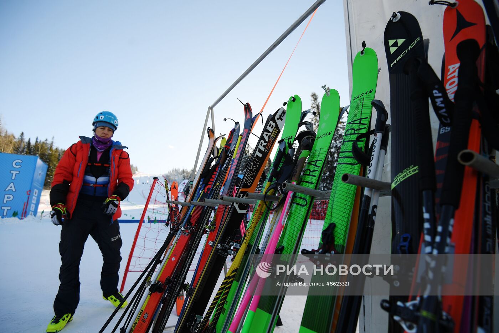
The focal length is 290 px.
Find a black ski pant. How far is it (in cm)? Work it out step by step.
Location: (75, 251)
Endpoints: (72, 312), (99, 196)
Span in the image = √((99 − 72)² + (312 − 196)²) = 119 px
Real span ≈ 95.3 cm
Depth = focal length × real span ÷ span in the image = 290 × 95.3 ÷ 119 = 232.2 cm
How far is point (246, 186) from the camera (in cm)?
203.6
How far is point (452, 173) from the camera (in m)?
0.936
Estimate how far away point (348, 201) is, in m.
1.339
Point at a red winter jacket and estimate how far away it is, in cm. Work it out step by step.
Location: (76, 173)
Endpoints: (52, 182), (129, 163)
Span in the image = √((129 − 52)² + (182 − 163)²) = 79 px
Real span ≈ 64.8 cm
Depth = focal length × real span ÷ span in the image = 290 × 64.8 ÷ 79 = 237.9 cm
